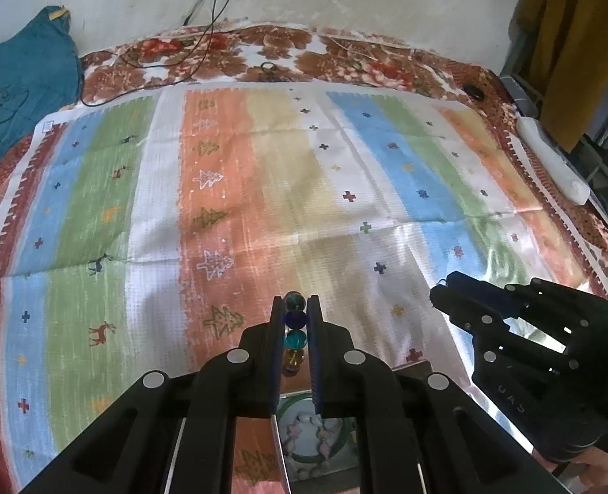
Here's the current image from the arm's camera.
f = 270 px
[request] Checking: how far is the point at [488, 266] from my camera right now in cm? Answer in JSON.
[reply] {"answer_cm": 35.5}
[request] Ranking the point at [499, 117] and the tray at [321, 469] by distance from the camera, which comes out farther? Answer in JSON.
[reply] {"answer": "point at [499, 117]"}
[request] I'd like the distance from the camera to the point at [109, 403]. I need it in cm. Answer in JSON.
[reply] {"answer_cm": 17.7}
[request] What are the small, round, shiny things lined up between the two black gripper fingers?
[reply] They are beads in a strand, like part of a bracelet.
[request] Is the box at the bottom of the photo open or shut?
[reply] The box is open, with its contents visible.
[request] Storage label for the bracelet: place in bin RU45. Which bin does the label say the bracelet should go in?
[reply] Bin RU45
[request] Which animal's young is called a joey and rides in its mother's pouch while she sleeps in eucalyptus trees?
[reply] It is the koala.
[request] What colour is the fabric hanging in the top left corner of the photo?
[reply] Teal blue
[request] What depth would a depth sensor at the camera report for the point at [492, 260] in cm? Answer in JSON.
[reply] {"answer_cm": 36.0}
